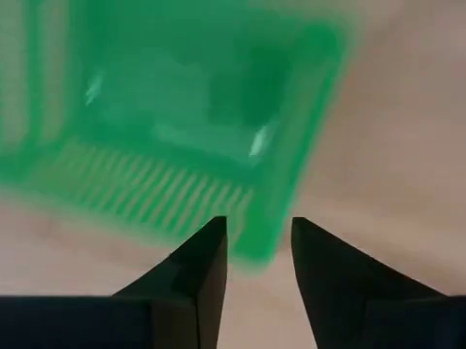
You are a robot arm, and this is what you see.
Seen from the wrist camera, the green basket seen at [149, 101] is offset from the fingertips by 0.06 metres left.
Measured from the camera, the green basket is 0.19 metres away.
